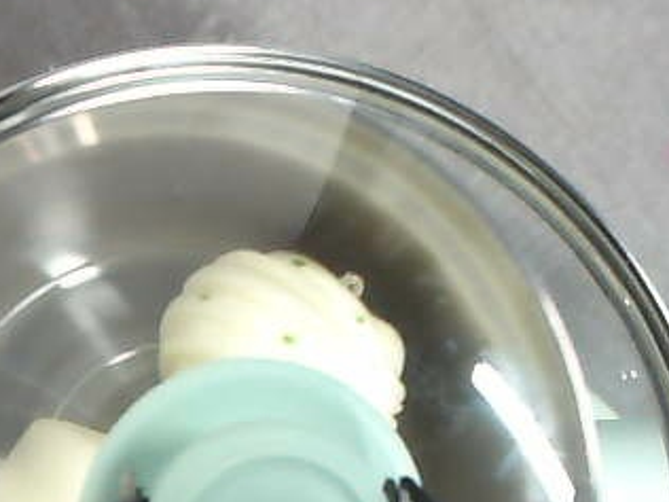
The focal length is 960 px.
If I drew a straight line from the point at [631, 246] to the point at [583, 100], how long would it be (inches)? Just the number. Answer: 2.2
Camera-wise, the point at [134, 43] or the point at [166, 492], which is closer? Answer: point at [166, 492]
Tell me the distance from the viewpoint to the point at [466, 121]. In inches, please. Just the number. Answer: 6.8
